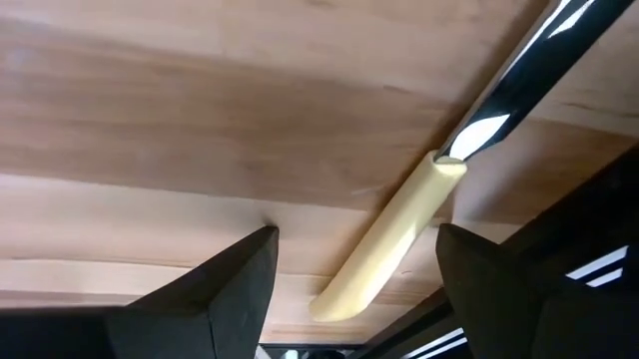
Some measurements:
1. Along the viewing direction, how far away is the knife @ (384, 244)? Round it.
0.10m
